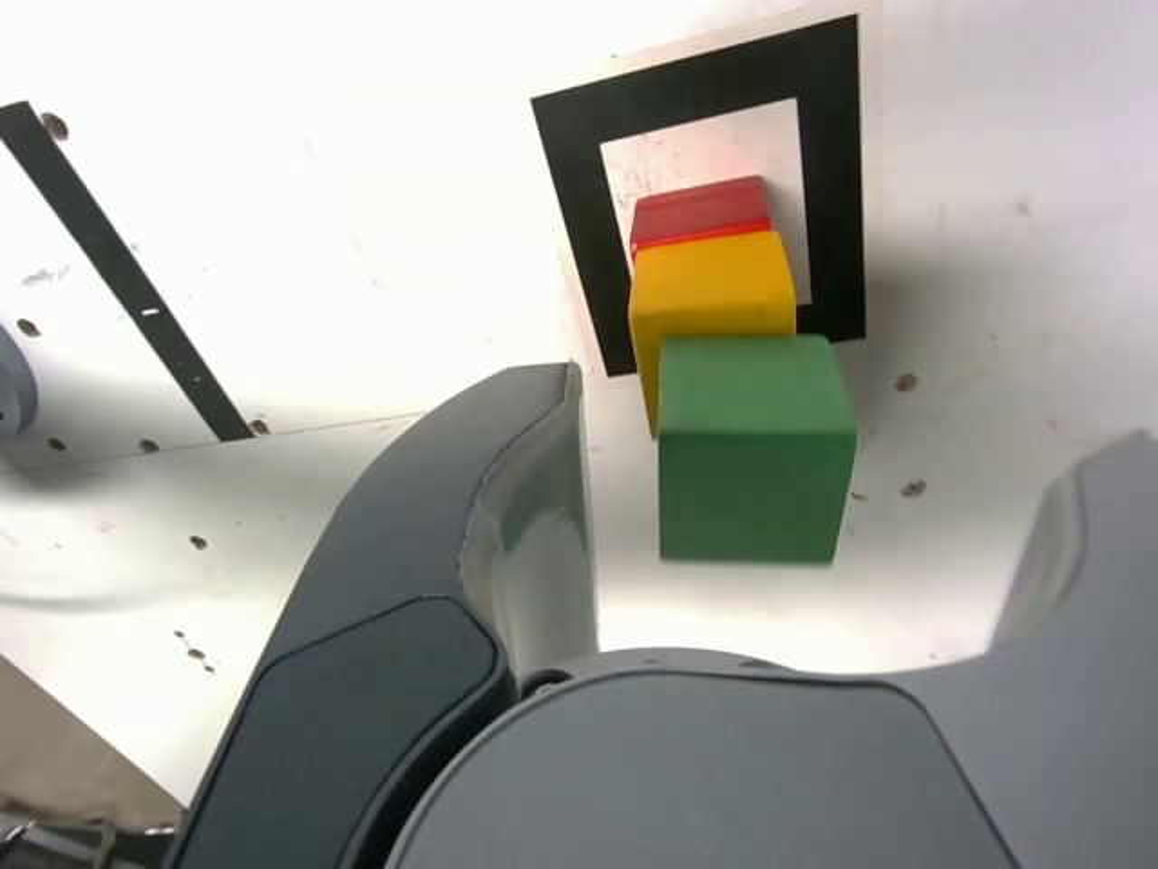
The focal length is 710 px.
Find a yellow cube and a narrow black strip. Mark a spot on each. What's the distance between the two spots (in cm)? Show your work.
Yellow cube: pixel (713, 288), depth ≈ 17.5 cm
Narrow black strip: pixel (199, 381), depth ≈ 31.0 cm
Difference across the image ≈ 20.0 cm
Depth difference = 31.0 - 17.5 = 13.5 cm
Distance = √(difference across the image² + depth difference²) = √(20.0² + 13.5²) = 24.1 cm
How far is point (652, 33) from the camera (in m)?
0.21
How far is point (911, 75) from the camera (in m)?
0.20
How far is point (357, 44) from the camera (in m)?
0.22
